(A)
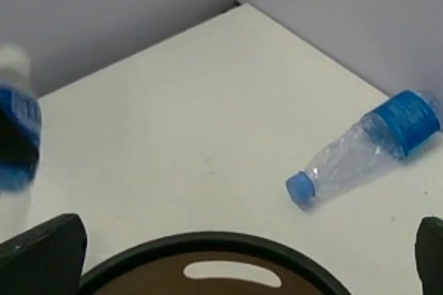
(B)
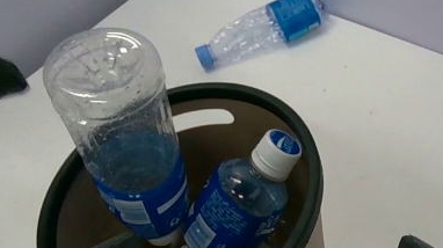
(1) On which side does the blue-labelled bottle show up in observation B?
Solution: left
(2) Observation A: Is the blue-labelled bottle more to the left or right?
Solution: right
